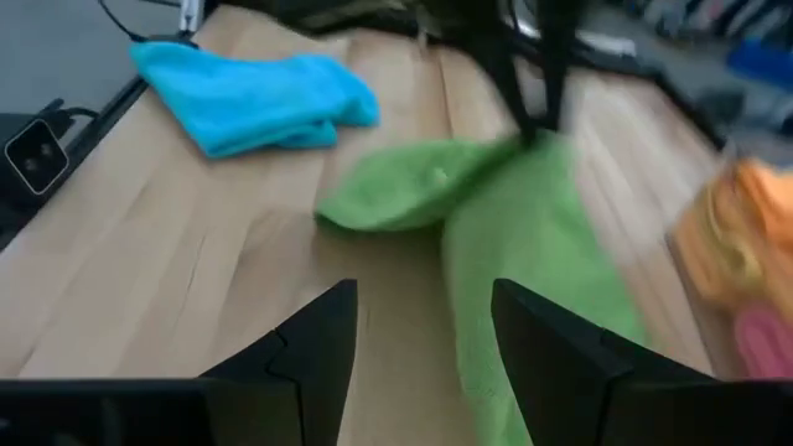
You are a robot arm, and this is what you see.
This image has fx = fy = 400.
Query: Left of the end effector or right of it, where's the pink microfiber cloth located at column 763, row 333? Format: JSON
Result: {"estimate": "right"}
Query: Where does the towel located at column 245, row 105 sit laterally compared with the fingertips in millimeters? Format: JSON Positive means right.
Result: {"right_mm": -152}
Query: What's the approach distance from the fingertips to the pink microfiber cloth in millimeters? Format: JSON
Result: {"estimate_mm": 139}
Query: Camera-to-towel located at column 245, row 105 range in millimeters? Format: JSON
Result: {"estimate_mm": 384}
